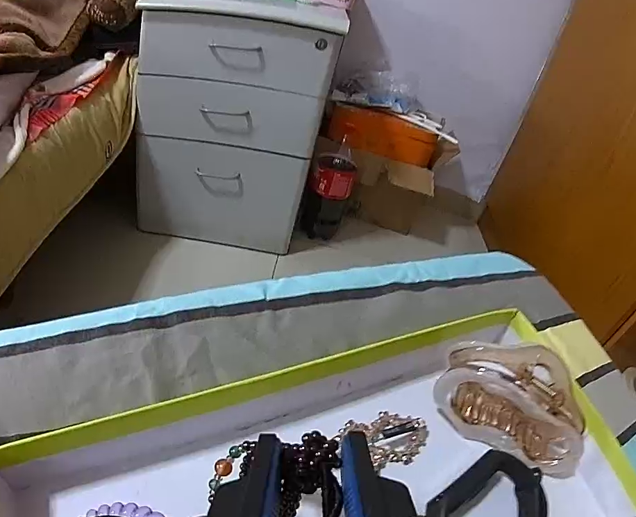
1. What's the range from the camera to the spot at pixel (x=510, y=63)?
111.9 cm
2. What's the range from the camera to the spot at pixel (x=317, y=200)?
105.1 cm
3. What's the range from the camera to the spot at pixel (x=590, y=295)?
74.3 cm
